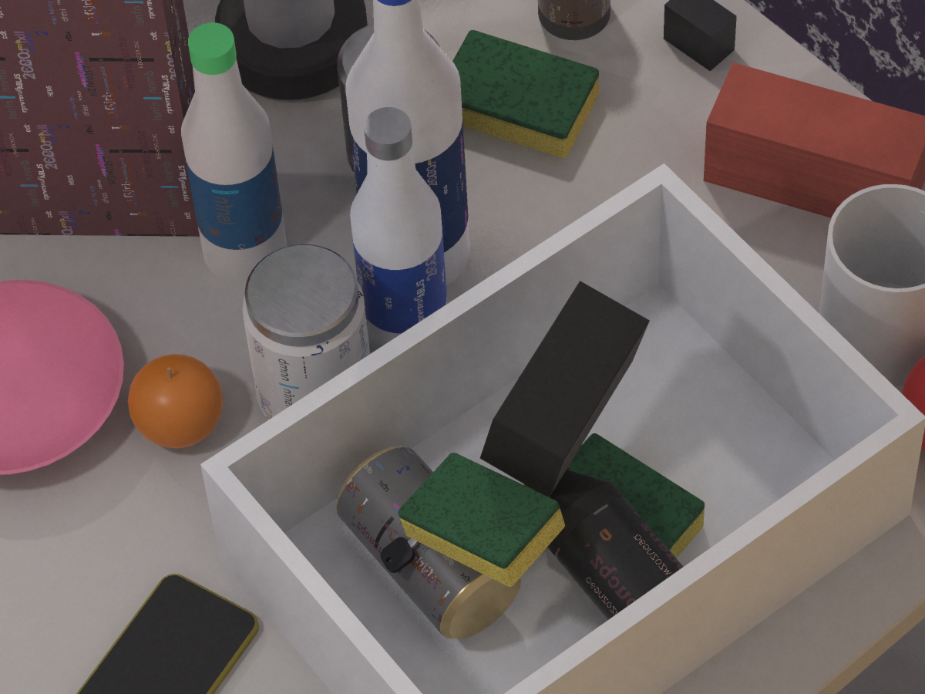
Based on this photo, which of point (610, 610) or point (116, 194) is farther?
point (116, 194)

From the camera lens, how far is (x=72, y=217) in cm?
214.2

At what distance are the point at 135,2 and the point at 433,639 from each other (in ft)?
1.494

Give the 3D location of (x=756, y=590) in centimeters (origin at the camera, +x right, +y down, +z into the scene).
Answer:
(18.8, 15.5, 192.3)

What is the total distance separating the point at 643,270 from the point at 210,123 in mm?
319

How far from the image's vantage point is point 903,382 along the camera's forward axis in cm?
206.2

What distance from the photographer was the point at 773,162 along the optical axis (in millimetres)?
2119

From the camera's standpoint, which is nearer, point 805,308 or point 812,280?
point 805,308

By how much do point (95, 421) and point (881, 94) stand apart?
0.916 meters

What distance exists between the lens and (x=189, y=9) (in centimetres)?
227.5

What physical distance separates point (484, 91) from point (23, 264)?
354mm

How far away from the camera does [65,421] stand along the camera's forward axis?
2068 mm

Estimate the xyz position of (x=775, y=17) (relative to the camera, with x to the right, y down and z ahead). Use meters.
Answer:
(0.283, -0.298, 2.724)

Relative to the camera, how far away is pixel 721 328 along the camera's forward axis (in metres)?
2.067

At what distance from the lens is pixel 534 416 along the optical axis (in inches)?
74.05

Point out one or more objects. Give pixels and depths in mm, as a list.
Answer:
- sponge (524, 93): 2181 mm
- bottle (230, 160): 2016 mm

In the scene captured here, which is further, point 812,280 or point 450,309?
point 812,280

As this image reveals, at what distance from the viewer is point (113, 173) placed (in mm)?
2097
